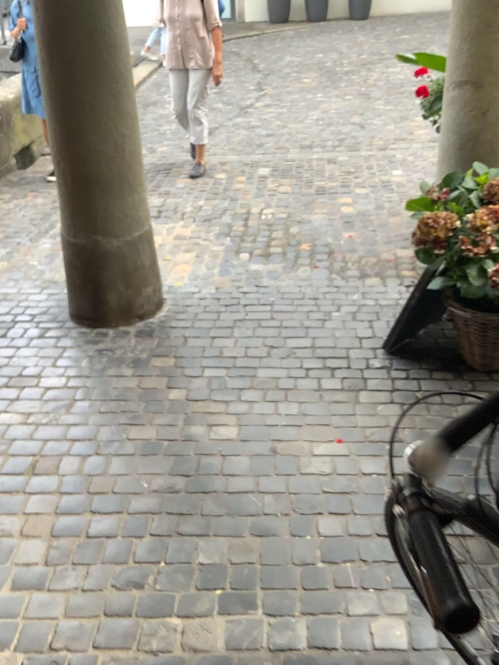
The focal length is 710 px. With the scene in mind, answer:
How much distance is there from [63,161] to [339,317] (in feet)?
4.61

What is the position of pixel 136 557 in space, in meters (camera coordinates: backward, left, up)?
(-2.01, 0.31, -0.62)

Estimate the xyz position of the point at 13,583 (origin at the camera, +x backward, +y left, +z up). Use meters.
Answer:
(-1.94, 0.63, -0.67)

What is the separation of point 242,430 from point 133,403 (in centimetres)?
46

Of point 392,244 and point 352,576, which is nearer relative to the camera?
point 352,576

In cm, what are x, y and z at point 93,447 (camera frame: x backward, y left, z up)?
(-248, 54, -39)

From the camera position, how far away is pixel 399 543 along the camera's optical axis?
0.78 meters

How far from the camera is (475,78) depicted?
2.75 meters

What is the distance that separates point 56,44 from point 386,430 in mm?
1942

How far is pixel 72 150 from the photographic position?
9.80 ft

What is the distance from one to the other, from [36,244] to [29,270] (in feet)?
1.51

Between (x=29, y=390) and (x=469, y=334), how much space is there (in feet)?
5.69

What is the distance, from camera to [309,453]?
2.39m

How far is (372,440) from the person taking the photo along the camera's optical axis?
245cm

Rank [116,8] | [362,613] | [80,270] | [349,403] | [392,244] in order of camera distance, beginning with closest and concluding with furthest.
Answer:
1. [362,613]
2. [349,403]
3. [116,8]
4. [80,270]
5. [392,244]

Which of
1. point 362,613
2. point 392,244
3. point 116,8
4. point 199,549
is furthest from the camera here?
point 392,244

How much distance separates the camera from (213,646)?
1730mm

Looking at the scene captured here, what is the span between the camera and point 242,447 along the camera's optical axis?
8.01 feet

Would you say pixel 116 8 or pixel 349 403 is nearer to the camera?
pixel 349 403

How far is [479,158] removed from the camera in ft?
9.39

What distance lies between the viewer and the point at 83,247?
3.19 metres

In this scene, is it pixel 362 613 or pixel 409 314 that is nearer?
pixel 362 613

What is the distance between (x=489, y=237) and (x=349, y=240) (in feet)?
5.86
